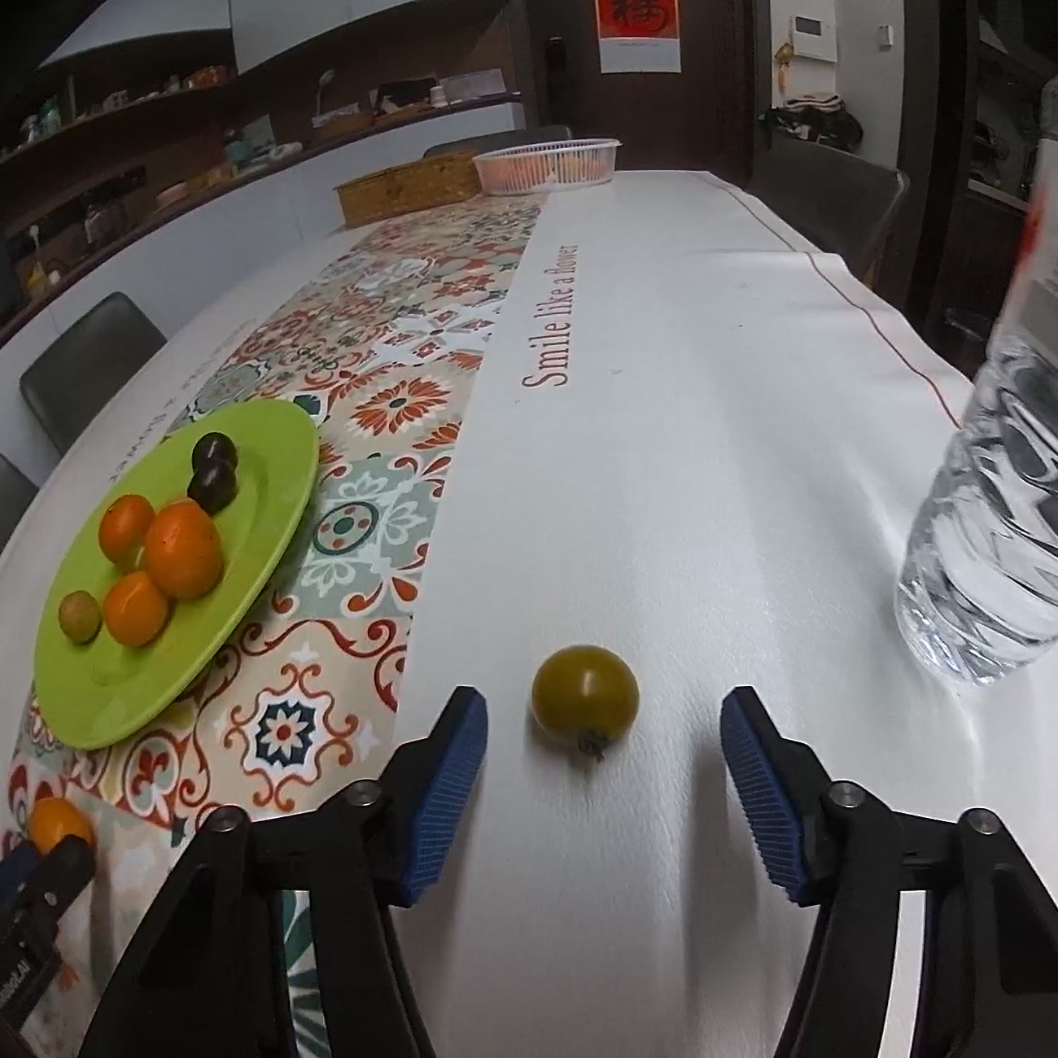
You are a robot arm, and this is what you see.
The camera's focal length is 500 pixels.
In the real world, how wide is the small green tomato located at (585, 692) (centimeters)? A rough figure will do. 3 centimeters
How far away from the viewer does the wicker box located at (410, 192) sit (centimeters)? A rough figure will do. 66 centimeters
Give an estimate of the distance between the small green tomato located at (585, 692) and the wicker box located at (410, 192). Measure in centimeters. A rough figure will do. 93 centimeters
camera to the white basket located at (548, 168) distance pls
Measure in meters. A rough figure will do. 0.62 meters
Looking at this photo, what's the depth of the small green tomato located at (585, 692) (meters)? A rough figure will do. 0.12 meters
